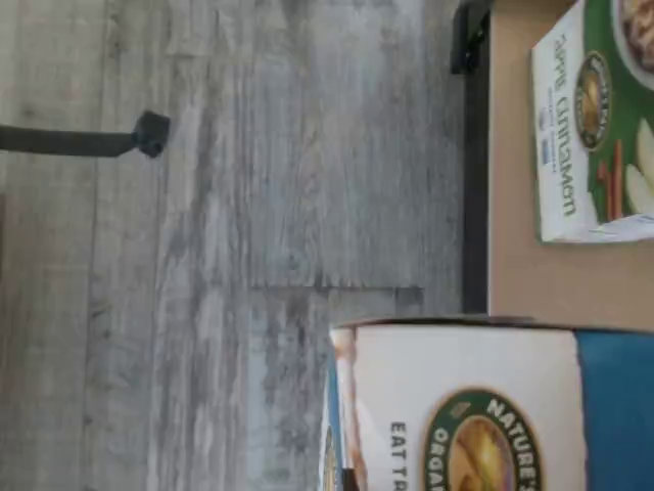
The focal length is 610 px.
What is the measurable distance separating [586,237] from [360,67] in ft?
0.730

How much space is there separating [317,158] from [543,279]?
0.190 m

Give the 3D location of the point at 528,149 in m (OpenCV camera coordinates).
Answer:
(0.124, -0.069, 0.399)

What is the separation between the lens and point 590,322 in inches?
15.30

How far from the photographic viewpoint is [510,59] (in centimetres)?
40.4

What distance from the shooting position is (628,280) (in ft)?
1.289

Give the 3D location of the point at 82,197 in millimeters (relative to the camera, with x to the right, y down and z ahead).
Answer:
(-190, -44, 465)

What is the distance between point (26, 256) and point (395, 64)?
0.315 metres

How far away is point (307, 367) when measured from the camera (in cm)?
45.6

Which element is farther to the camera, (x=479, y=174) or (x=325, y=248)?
(x=325, y=248)

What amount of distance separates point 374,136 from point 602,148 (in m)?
0.203

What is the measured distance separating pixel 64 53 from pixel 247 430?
0.318 m

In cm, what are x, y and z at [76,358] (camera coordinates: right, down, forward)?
(-18.9, 7.4, 45.2)

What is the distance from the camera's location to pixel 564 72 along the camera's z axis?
346 mm

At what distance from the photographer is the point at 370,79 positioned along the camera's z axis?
1.585 feet

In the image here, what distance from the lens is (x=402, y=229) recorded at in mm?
471

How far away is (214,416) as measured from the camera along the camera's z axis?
45.0 cm

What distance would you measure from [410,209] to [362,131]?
0.071 metres

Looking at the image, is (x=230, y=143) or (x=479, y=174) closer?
(x=479, y=174)

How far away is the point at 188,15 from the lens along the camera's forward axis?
1.586ft
